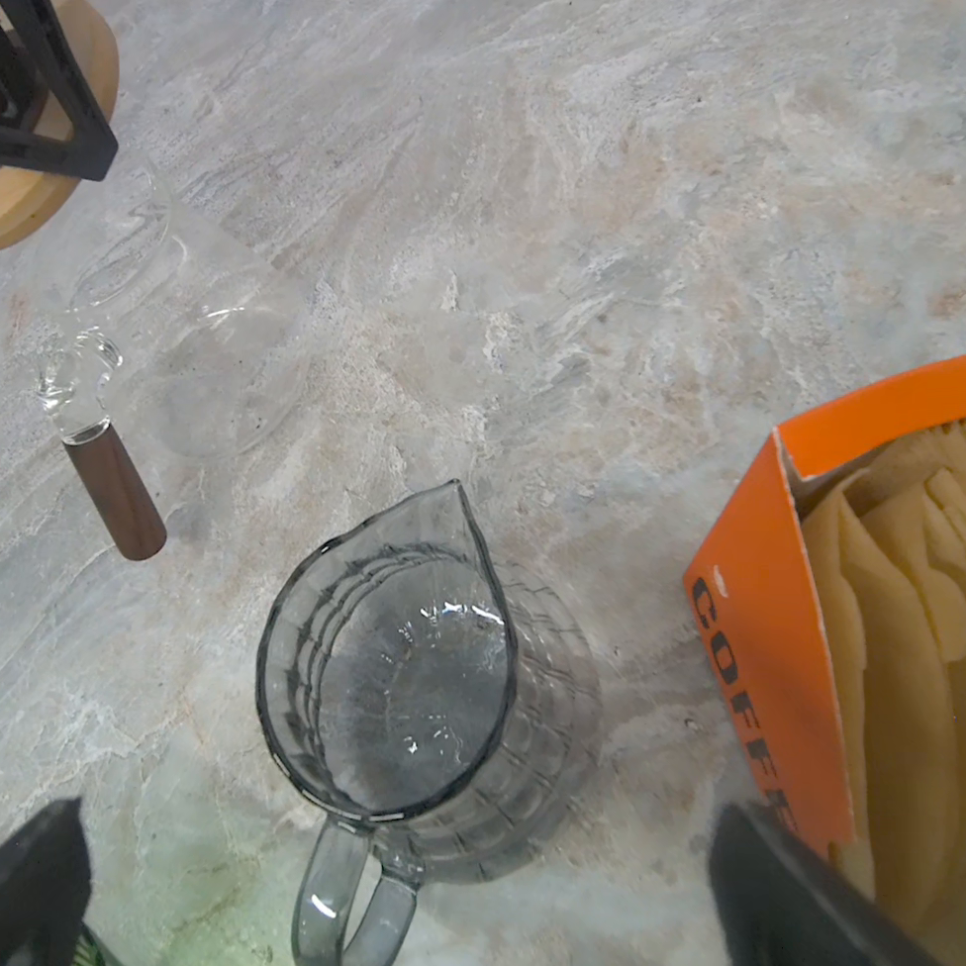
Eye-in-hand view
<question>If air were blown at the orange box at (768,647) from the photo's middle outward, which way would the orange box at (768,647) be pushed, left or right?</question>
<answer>Right.</answer>
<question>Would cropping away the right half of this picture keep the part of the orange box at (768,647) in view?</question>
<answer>No.</answer>
